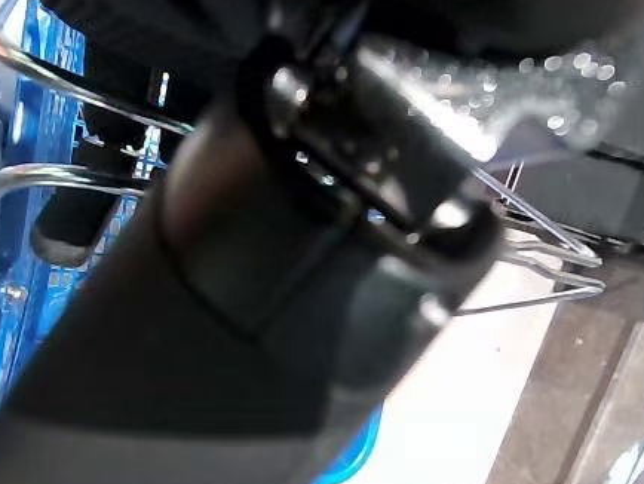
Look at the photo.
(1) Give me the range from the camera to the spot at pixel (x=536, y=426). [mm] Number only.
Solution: 867
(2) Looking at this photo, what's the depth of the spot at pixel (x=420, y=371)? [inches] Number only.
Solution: 30.6
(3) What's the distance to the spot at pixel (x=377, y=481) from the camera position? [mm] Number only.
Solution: 807
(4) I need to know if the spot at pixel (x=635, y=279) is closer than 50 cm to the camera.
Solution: Nope
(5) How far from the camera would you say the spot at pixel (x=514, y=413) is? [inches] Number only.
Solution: 35.8
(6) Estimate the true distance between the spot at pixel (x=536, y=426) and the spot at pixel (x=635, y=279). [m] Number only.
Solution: 0.322
